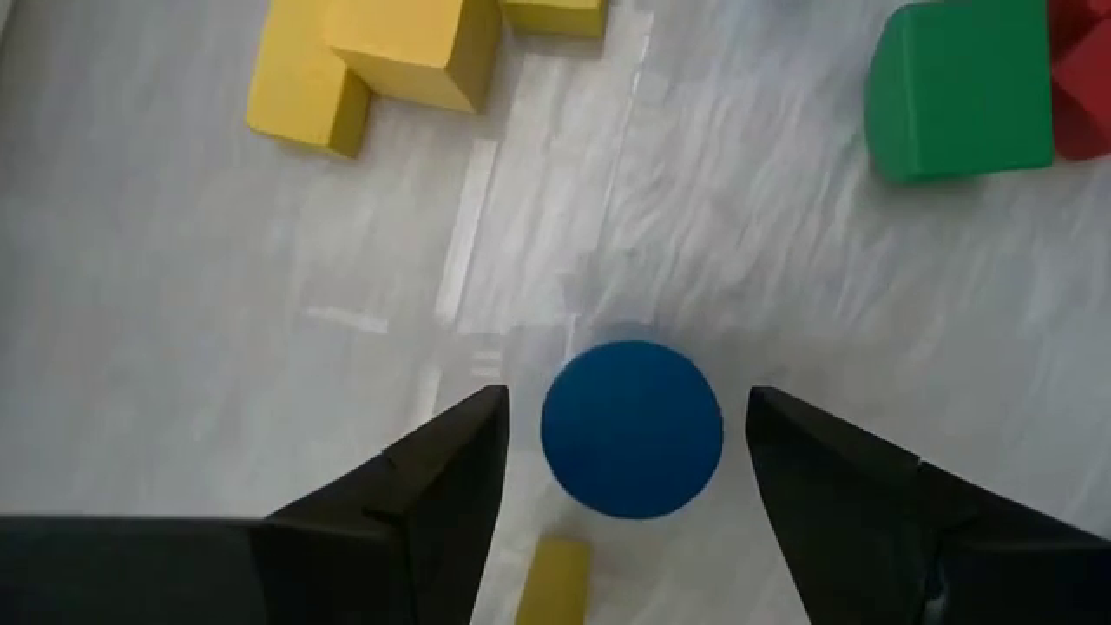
Width-wise, the blue cylinder at (632, 429) comes in at 1.1 inches.
The blue cylinder at (632, 429) has a depth from the camera of 3.6 inches.
